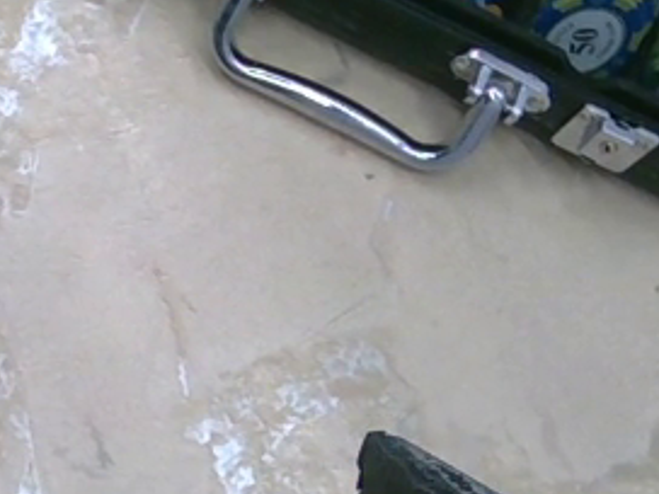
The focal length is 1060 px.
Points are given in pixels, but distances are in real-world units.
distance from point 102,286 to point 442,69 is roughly 148 millimeters
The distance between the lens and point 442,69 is 402 millimeters.
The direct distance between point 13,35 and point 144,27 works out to 48 millimeters.
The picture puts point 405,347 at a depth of 376 millimeters.
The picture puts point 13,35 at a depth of 367 millimeters.
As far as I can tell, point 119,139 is 367 millimeters from the camera.
